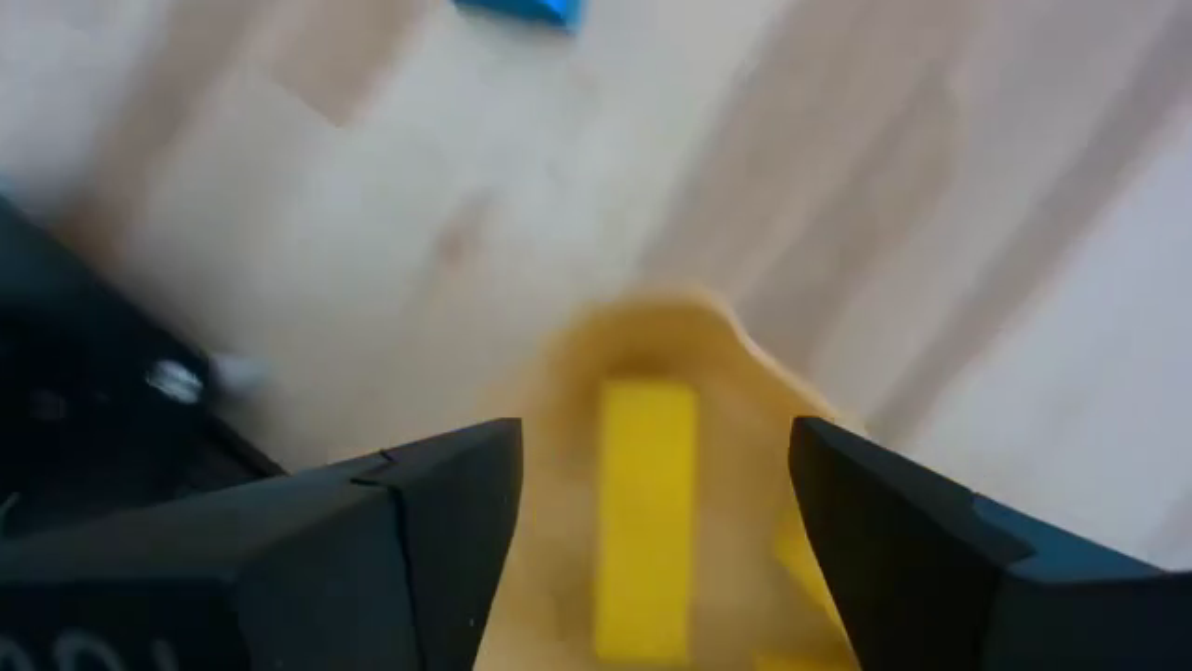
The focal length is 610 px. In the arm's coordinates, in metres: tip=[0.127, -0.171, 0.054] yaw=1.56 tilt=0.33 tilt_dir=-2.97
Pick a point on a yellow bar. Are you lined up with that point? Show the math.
Yellow bar: at (649, 513)
Where the gripper would land: (653, 407)
Error right in the image: about -0.001 m
Error up in the image: about -0.028 m
Image right, in the arm's axes = (cos(yaw), sin(yaw)) = (cos(1.56), sin(1.56)) = (0.011, 1.000)
Image up, in the arm's axes = (-sin(yaw), cos(yaw)) = (-1.000, 0.011)
Move = error right * image right + error up * image up = -0.001 * (0.011, 1.000) + (-0.028) * (-1.000, 0.011) = (0.028, -0.001) m
Target = tip + move = (0.127, -0.171) + (0.028, -0.001) = (0.155, -0.172) m
Distance to move = sqrt(0.028^2 + (-0.001)^2) = 0.028 m
Lined up (within 0.02 m)? 0.028 >= 0.02, so no
